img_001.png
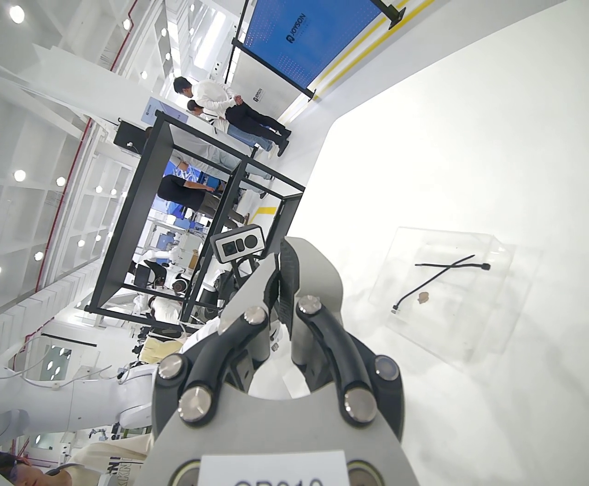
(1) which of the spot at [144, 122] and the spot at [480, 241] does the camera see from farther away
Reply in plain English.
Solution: It would be the spot at [144, 122].
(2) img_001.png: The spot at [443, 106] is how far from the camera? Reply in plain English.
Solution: Roughly 29.7 cm from the viewpoint.
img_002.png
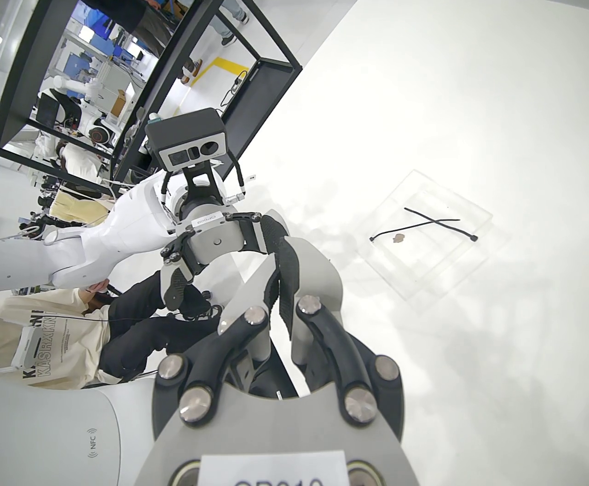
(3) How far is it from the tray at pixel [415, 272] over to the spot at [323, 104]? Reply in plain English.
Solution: Around 33.0 cm.
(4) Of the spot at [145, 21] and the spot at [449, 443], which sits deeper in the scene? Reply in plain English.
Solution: The spot at [145, 21], it's more distant.
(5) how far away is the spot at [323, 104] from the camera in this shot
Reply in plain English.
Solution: It's about 40.7 cm away.
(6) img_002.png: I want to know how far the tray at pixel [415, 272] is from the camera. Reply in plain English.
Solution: The tray at pixel [415, 272] sits about 25.2 cm away.
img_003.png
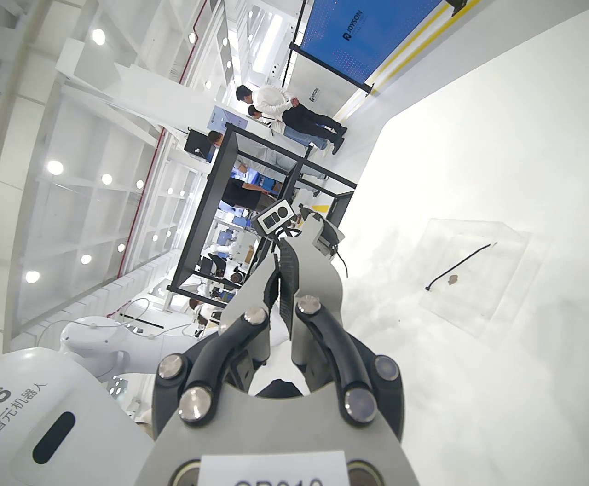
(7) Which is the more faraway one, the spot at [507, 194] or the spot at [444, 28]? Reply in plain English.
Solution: I'd go with the spot at [444, 28].
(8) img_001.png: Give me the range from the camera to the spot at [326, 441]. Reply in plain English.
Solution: 4.9 cm from the camera.
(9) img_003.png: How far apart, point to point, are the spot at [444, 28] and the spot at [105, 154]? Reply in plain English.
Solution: The distance is about 563.7 cm.
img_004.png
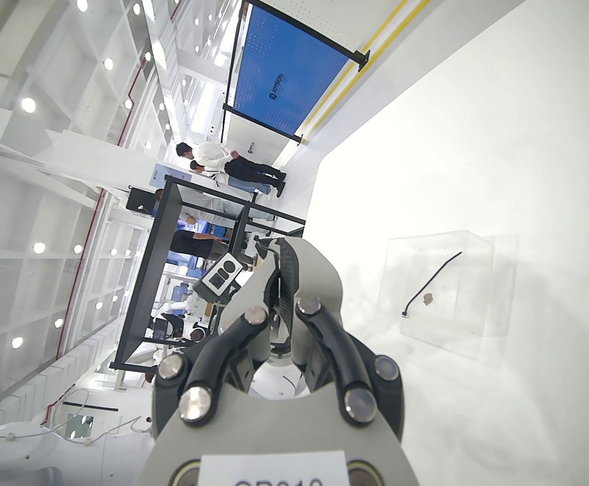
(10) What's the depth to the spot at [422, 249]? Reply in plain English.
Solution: The camera is 29.7 cm from the spot at [422, 249].
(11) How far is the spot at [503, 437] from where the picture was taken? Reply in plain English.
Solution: 15.8 cm from the camera.
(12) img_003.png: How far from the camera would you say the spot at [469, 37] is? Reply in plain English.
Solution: It's 168.3 cm away.
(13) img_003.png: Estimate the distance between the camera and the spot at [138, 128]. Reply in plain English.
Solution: It's 480.4 cm away.
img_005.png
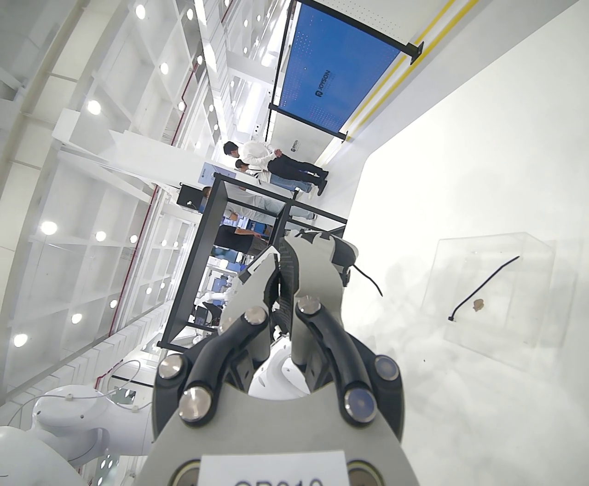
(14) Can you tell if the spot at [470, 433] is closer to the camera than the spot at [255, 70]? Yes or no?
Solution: yes
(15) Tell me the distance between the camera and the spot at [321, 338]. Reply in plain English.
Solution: The spot at [321, 338] sits about 7.2 cm away.
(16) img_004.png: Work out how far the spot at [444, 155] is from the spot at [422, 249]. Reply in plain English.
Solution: Estimated: 13.8 cm.
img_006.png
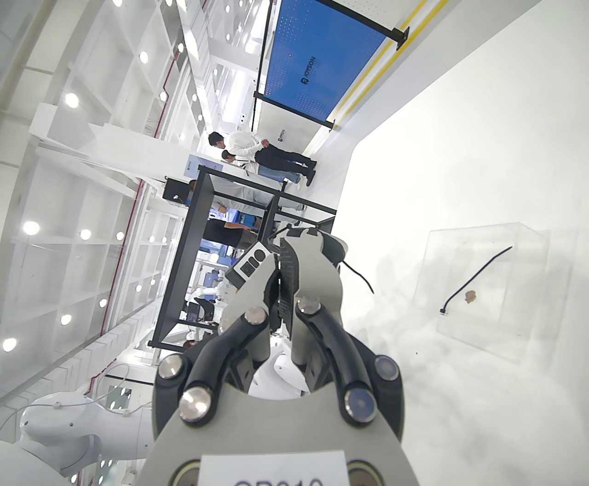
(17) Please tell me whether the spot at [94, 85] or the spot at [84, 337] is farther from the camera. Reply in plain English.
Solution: I'd go with the spot at [84, 337].
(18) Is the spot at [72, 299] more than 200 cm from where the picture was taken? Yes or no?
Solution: yes
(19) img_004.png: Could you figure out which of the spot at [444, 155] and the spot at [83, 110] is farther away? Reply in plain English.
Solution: The spot at [83, 110].
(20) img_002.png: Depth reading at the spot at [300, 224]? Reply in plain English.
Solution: Roughly 36.8 cm.
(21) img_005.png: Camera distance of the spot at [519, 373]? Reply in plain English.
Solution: 16.9 cm, roughly.
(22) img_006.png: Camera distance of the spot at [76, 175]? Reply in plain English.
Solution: It's 296.0 cm away.
